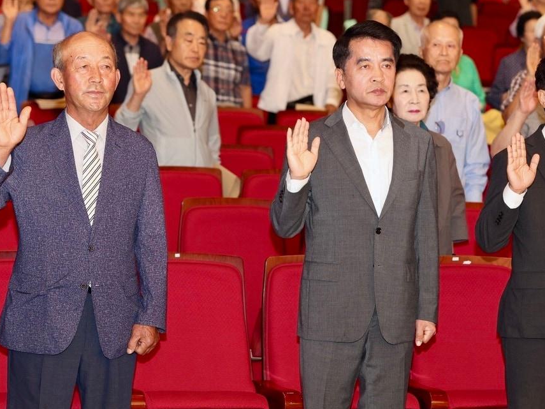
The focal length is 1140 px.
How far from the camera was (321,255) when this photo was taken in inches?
117

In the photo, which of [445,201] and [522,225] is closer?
[522,225]

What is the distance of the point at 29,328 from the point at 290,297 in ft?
3.35

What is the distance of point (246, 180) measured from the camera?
15.5ft

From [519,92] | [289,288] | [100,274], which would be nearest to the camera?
[100,274]

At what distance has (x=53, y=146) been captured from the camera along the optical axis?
9.64ft

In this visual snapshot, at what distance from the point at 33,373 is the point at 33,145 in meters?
0.58

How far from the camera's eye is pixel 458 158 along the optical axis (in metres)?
4.71

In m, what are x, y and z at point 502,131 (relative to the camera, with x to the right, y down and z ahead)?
(0.93, -0.29, 4.56)

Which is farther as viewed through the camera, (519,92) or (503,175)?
(519,92)

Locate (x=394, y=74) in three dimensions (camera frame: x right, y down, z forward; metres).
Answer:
(0.33, -0.35, 3.02)

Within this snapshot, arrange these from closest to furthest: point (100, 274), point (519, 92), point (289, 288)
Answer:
point (100, 274) → point (289, 288) → point (519, 92)

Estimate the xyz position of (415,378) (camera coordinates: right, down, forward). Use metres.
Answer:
(0.46, 0.56, 3.66)

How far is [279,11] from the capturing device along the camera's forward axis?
372 inches

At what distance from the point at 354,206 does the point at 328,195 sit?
72 millimetres

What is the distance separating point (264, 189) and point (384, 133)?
172 cm

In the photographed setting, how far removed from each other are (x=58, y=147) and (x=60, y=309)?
1.36ft

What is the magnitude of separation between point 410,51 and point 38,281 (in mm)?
5649

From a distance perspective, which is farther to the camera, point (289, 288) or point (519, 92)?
point (519, 92)

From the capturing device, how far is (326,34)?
7517mm

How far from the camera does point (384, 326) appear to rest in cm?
294

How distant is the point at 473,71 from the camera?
617 cm

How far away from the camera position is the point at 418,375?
145 inches
